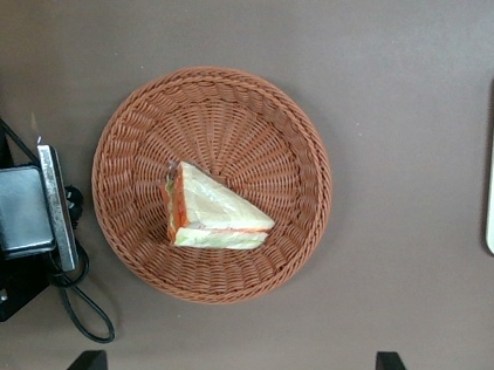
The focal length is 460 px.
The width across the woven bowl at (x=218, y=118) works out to 28.8cm.
